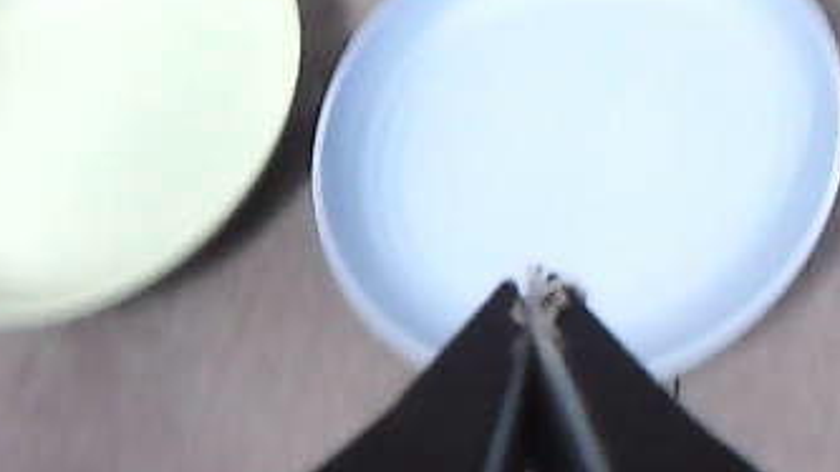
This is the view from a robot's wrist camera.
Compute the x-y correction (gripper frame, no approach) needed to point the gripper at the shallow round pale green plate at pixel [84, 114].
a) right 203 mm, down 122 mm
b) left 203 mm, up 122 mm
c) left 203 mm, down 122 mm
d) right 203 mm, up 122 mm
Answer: c
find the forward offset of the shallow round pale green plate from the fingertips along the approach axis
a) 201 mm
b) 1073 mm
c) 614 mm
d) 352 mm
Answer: d
